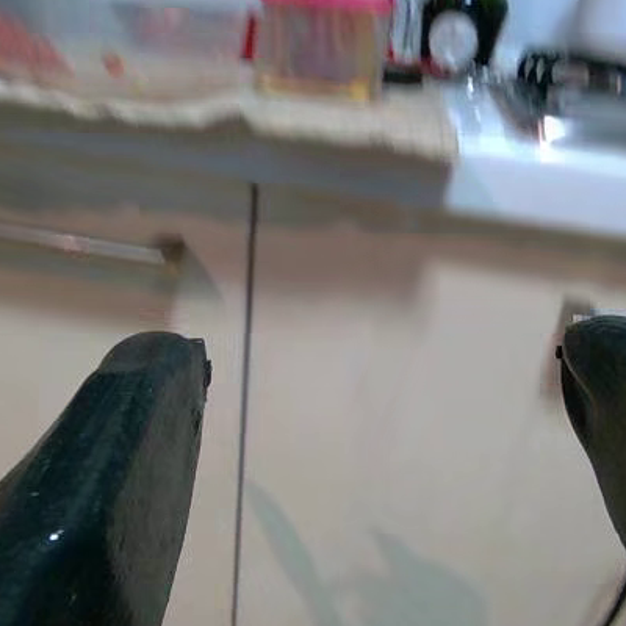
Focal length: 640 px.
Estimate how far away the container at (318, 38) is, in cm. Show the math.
Physical span: about 8.7 cm
Endpoints: (258, 34), (387, 44)
Span in pixels = sqrt((387 - 258)^2 + (44 - 34)^2) = 129 px
Distance from the camera = focal length * physical span / span in pixels = 640 * 8.7 / 129 = 43.2 cm
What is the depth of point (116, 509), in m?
0.06
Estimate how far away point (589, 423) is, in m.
0.10
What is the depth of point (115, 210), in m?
0.40
